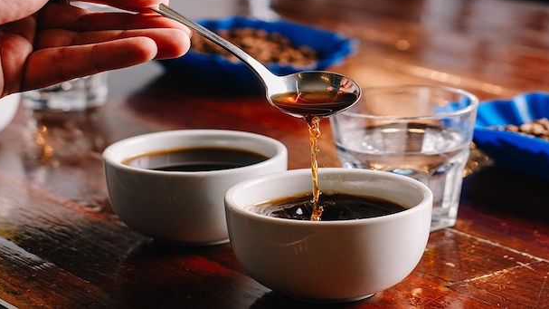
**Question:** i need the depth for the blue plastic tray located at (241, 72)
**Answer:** 43.6 in

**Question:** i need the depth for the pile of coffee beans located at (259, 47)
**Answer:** 45.3 in

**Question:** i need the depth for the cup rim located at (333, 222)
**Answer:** 27.8 in

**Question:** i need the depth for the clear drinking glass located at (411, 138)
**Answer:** 33.2 in

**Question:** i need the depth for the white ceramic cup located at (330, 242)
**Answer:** 27.8 in

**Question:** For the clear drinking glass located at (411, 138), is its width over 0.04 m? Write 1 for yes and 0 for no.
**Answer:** 1

